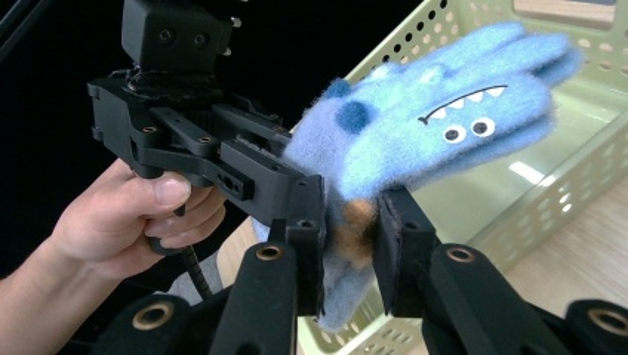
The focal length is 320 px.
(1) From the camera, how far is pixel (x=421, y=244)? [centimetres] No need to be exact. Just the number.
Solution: 7
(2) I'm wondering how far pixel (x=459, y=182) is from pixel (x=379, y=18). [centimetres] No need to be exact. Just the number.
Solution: 71
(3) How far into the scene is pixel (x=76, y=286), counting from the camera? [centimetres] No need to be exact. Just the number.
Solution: 21
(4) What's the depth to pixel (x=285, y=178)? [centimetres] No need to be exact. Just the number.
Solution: 11
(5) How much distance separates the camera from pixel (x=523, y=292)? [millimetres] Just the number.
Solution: 214
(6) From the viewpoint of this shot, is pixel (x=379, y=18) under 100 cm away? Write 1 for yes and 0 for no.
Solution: 1
